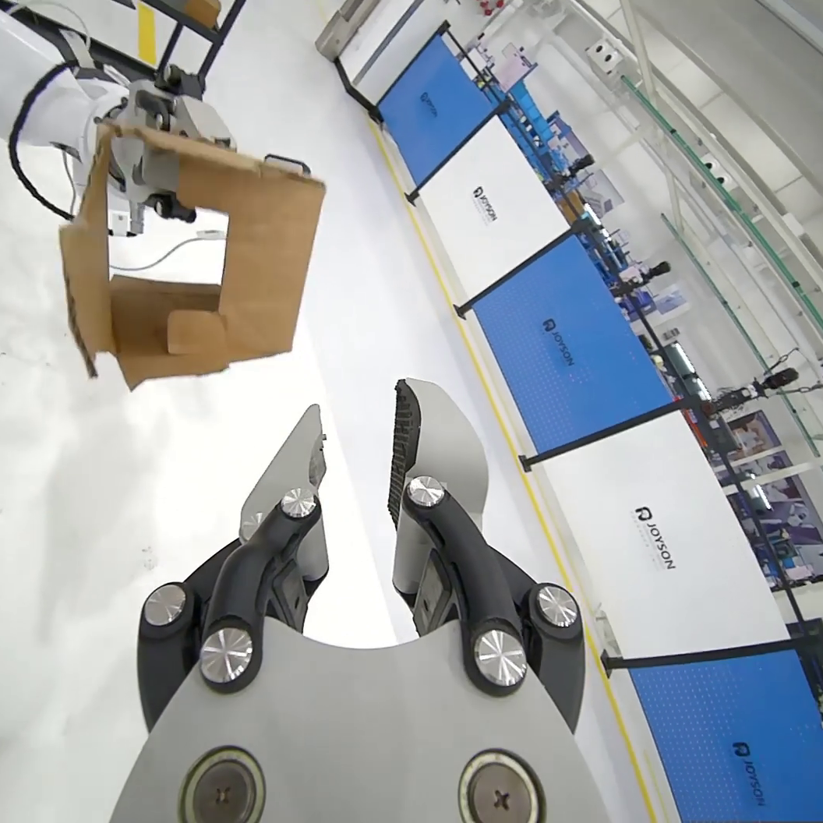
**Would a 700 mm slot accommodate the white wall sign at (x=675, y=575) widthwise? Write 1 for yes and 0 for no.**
0

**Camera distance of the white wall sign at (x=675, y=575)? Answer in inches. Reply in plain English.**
The estimated depth of the white wall sign at (x=675, y=575) from the camera is 86.0 in.

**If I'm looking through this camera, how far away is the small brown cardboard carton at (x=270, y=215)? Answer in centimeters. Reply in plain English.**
Along the camera's viewing axis, the small brown cardboard carton at (x=270, y=215) is 15.5 cm out.

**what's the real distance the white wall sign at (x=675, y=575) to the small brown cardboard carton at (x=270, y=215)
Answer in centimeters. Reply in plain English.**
distance from the white wall sign at (x=675, y=575) to the small brown cardboard carton at (x=270, y=215) is roughly 292.5 cm

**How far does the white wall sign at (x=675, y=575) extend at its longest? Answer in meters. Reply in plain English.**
The maximum extent of the white wall sign at (x=675, y=575) is roughly 1.317 m.

